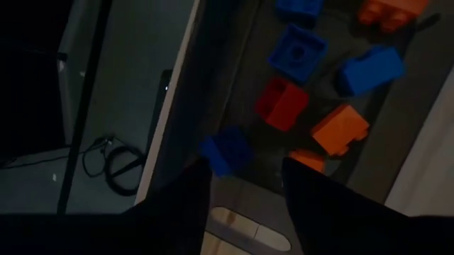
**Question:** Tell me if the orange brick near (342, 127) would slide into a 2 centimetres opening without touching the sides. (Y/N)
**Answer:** N

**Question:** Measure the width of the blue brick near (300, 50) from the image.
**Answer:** 3.1 centimetres

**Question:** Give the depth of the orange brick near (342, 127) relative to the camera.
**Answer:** 15.1 centimetres

